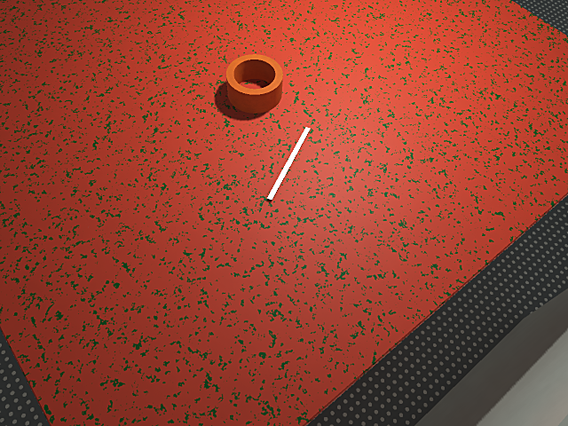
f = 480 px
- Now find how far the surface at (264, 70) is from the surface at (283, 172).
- about 22.6 cm
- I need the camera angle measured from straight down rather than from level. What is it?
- about 31°
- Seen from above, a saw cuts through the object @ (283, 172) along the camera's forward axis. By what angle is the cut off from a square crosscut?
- about 66°
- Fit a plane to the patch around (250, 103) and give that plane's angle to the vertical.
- about 0°
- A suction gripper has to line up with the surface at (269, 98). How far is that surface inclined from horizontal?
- about 90°
